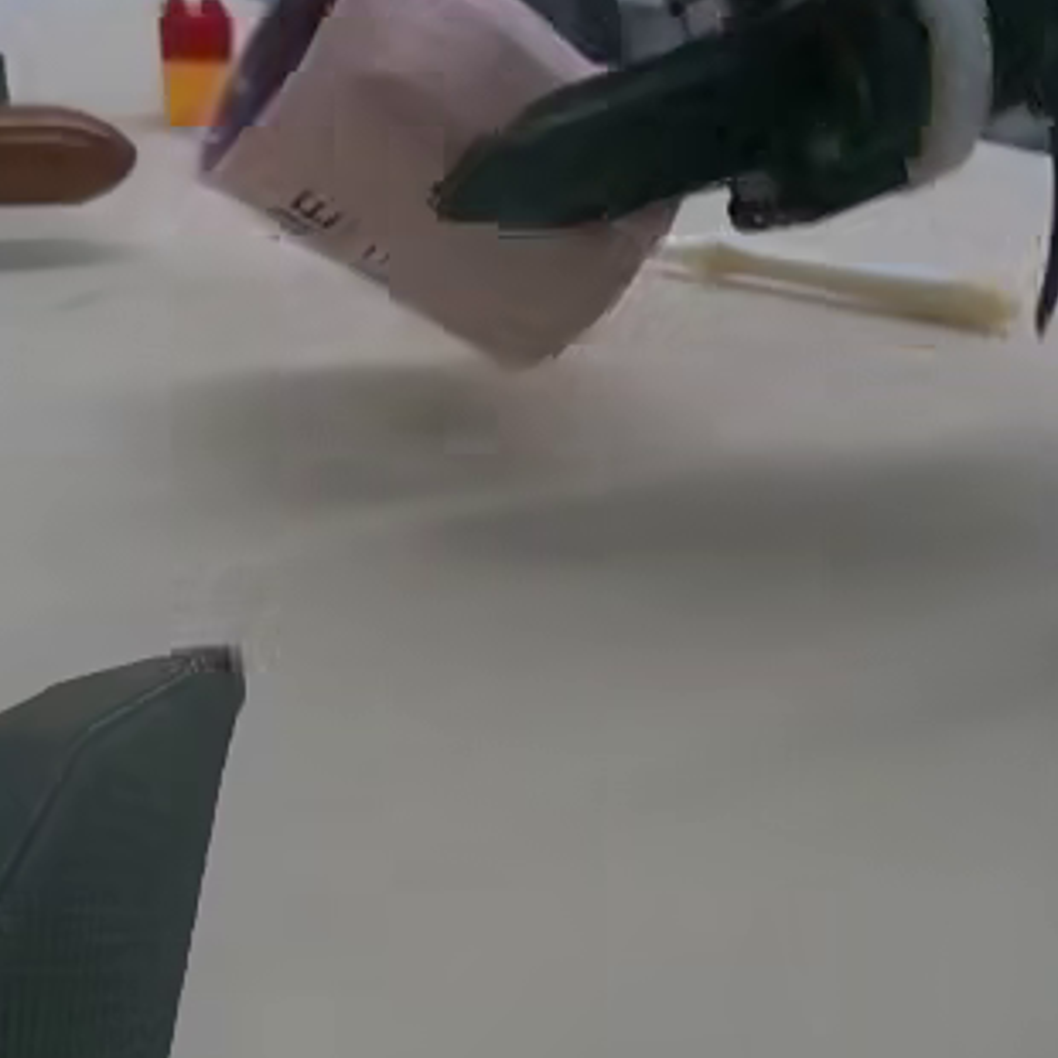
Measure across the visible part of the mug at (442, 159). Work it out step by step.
True span ≈ 7.7 cm
Edges: (367, 278), (538, 11)
Apparent span = sqrt((538 - 367)^2 + (278 - 11)^2) = 317 px
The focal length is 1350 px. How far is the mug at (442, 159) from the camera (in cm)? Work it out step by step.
Depth = focal length * true span / apparent span = 1350 * 7.7 / 317 = 32.8 cm
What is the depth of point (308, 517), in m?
0.310
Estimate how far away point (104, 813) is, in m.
0.074
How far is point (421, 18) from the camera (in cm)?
30.7
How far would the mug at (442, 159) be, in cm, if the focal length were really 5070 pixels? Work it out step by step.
Depth = focal length * true span / apparent span = 5070 * 7.7 / 317 = 123.2 cm
